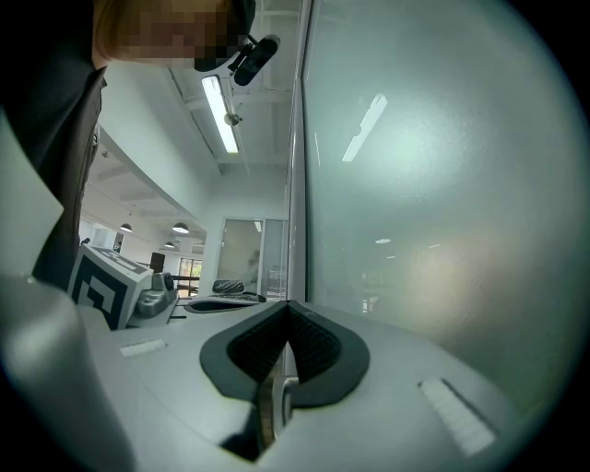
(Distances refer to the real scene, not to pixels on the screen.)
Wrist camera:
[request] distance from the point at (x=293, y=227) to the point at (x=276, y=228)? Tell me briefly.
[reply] Around 3.06 m, point to point.
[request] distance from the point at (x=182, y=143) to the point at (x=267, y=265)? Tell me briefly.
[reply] Around 2.99 m, point to point.
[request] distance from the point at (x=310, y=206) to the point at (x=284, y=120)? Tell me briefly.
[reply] Around 2.75 m, point to point.
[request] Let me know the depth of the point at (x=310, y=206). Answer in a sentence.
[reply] The point at (x=310, y=206) sits about 0.32 m away.
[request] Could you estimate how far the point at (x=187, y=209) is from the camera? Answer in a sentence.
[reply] The camera is 2.34 m from the point at (x=187, y=209).
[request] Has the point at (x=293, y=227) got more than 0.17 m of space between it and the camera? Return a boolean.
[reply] True
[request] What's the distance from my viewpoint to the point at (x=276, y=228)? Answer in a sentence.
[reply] The camera is 3.34 m from the point at (x=276, y=228).
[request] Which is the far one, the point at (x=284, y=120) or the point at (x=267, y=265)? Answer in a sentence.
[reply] I think the point at (x=267, y=265).
